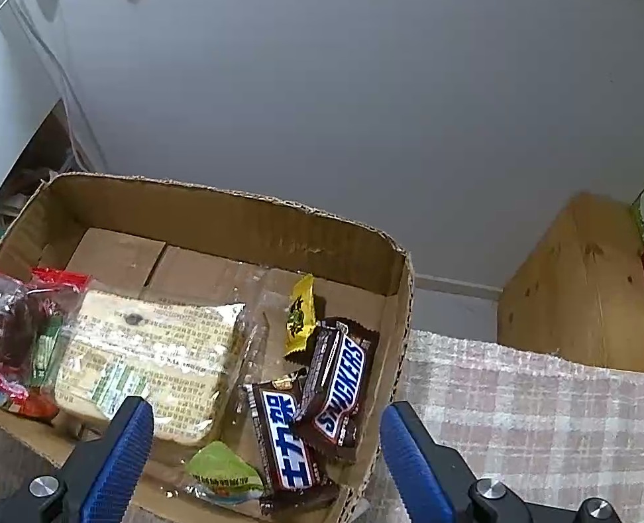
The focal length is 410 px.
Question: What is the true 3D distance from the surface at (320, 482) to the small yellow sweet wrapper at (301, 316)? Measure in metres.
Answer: 0.094 metres

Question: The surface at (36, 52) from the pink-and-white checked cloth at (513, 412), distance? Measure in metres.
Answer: 0.821 metres

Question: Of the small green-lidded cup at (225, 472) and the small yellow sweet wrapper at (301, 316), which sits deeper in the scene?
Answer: The small yellow sweet wrapper

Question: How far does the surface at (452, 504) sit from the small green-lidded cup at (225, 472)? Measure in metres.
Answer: 0.140 metres

